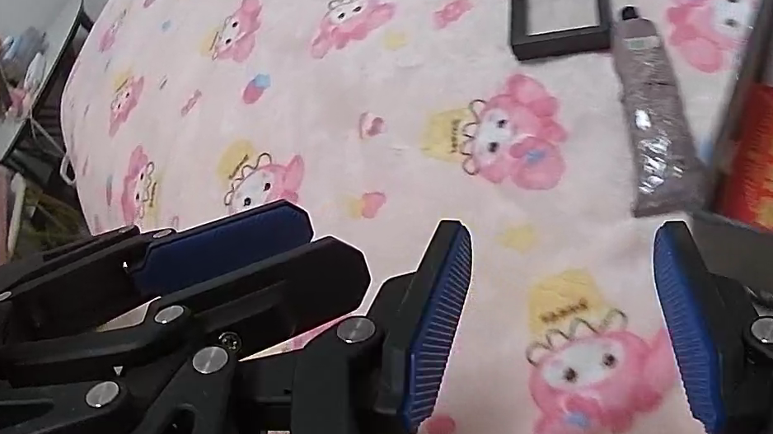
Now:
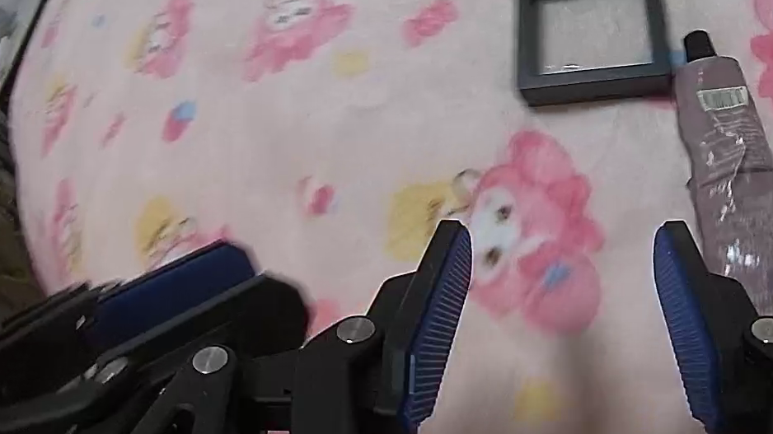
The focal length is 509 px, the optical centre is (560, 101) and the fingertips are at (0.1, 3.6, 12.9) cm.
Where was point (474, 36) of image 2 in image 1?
[482, 18]
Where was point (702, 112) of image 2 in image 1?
[627, 51]
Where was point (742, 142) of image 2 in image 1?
[652, 66]
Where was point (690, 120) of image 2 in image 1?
[620, 58]
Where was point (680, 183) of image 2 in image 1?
[616, 98]
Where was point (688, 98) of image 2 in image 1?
[619, 44]
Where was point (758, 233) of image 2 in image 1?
[662, 119]
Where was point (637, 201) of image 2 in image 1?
[588, 110]
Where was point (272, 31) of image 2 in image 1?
[333, 23]
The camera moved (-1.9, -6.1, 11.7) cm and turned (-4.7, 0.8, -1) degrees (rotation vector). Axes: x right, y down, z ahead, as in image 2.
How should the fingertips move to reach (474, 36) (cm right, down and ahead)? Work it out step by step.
In image 1: (482, 18)
Lens distortion: small
With the camera's turn undone = (482, 18) rotated by (4.7, -0.8, 1) degrees = (475, -27)
Disparity in y = -27 - 36 = -63 px
Pixels from centre = -27 - 101 = -128 px
Depth = (focal length * move down - pixels from centre * move ahead) / disparity = (509 * (-6.1) - (-128) * 11.7) / (-63) = (-3104.9 - (-1497.6)) / (-63) = -1607.3 / (-63) = 25.5 cm
Right of the camera = (x - centre x) * depth / focal length = (474 - 560) * 25.5 / 509 = -4.3 cm
Down from the camera = (y - centre y) * depth / focal length = (36 - 101) * 25.5 / 509 = -3.3 cm
Offset = (right, down, depth) - fingertips = (-4.3, -3.3, 25.5) - (0.1, 3.6, 12.9) = (-4.4, -6.9, 12.6) cm
Between the fingers? no
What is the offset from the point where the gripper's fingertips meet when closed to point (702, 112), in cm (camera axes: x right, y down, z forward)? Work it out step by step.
In image 1: (627, 51)
Lens distortion: small
With the camera's turn undone = (627, 51) rotated by (4.7, -0.8, 1) degrees = (622, 10)
Disparity in y = 10 - 112 = -102 px
Pixels from centre = 10 - 101 = -91 px
Depth = (focal length * move down - pixels from centre * move ahead) / disparity = (509 * (-6.1) - (-91) * 11.7) / (-102) = (-3104.9 - (-1064.7)) / (-102) = -2040.2 / (-102) = 20.0 cm
Right of the camera = (x - centre x) * depth / focal length = (702 - 560) * 20.0 / 509 = 5.6 cm
Down from the camera = (y - centre y) * depth / focal length = (112 - 101) * 20.0 / 509 = 0.4 cm
Offset = (right, down, depth) - fingertips = (5.6, 0.4, 20.0) - (0.1, 3.6, 12.9) = (5.5, -3.2, 7.1) cm
Between the fingers? no
